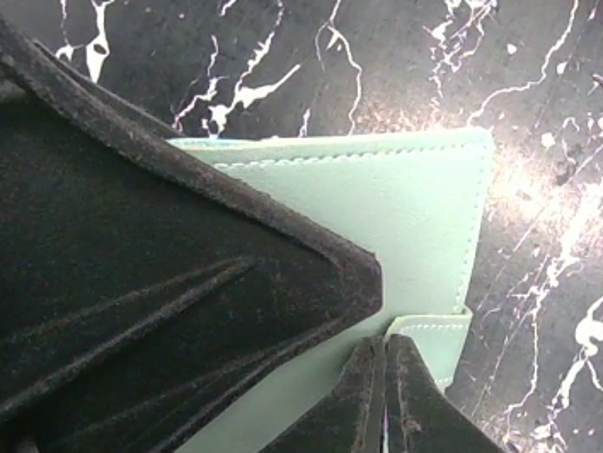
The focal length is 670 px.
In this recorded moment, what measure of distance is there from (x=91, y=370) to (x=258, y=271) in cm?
3.1

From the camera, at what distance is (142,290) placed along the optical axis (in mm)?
109

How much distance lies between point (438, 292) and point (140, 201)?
0.078 meters

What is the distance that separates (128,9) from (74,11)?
1.05 inches

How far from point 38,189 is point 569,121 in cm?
29.0

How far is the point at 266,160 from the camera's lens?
12.5 centimetres

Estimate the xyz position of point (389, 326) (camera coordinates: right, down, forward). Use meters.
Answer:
(0.020, 0.023, 0.152)

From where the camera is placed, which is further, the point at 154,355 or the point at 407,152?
the point at 407,152

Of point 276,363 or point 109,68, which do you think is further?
point 109,68

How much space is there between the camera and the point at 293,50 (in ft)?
1.113

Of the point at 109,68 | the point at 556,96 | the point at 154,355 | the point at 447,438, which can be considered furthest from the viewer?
the point at 109,68

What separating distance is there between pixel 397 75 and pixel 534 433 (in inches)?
7.75

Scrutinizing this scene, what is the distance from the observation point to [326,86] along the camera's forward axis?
1.109ft

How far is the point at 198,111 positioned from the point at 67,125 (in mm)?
257

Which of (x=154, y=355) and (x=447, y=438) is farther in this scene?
(x=154, y=355)

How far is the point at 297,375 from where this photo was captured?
0.482ft

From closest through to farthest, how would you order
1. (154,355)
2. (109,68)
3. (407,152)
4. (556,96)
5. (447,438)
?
1. (447,438)
2. (154,355)
3. (407,152)
4. (556,96)
5. (109,68)

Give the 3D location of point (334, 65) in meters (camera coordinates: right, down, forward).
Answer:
(0.017, -0.079, 0.337)

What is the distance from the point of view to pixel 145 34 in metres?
0.347

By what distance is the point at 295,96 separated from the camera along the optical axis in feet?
1.115

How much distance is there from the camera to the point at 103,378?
0.361ft

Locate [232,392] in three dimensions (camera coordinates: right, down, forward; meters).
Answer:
(-0.012, 0.030, 0.120)

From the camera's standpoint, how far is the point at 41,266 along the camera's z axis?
99mm
